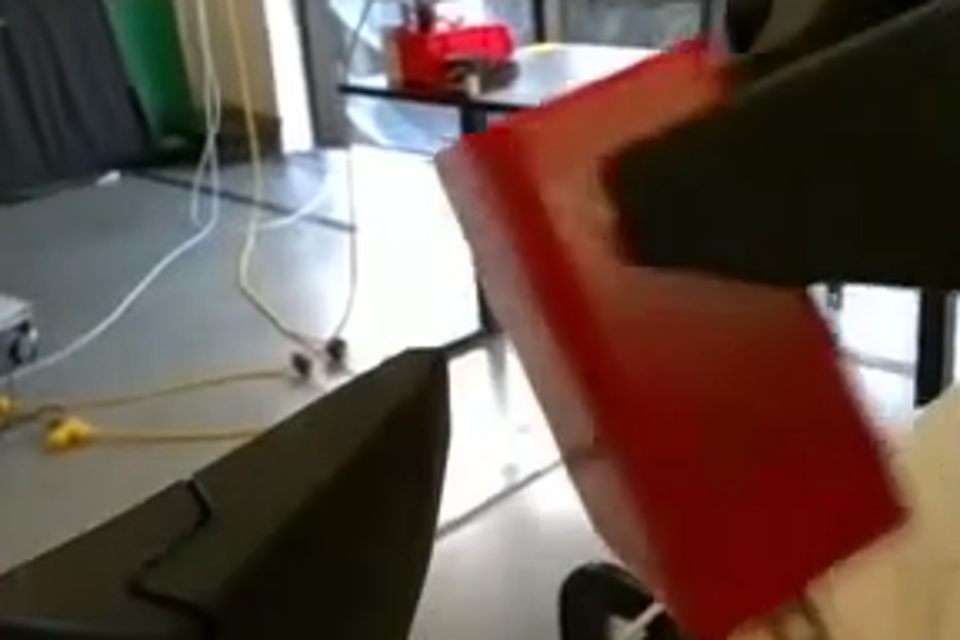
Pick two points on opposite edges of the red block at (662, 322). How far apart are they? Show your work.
Physical span ≈ 5.6 cm
Endpoints: (566, 90), (780, 604)
Apparent span = √((780 − 566)² + (604 − 90)²) = 557 px
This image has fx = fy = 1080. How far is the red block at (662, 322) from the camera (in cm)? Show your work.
Distance from the camera = focal length × physical span / apparent span = 1080 × 5.6 / 557 = 10.9 cm
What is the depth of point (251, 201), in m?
4.44
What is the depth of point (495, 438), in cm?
254.9
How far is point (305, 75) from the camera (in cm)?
507.2
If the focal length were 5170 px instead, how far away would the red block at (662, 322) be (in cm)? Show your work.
Distance from the camera = focal length × physical span / apparent span = 5170 × 5.6 / 557 = 52.0 cm
